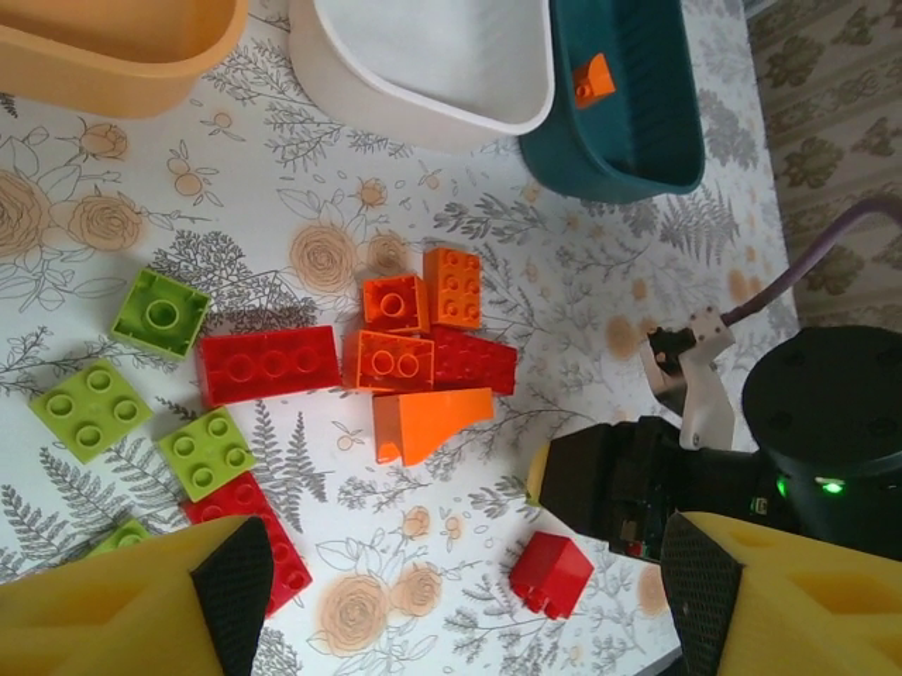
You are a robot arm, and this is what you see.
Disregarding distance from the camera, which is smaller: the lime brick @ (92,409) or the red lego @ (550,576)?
the lime brick

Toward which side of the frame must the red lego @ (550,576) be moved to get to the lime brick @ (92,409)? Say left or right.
left

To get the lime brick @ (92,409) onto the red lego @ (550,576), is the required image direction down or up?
down

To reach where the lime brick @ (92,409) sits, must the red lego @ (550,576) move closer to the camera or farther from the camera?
closer

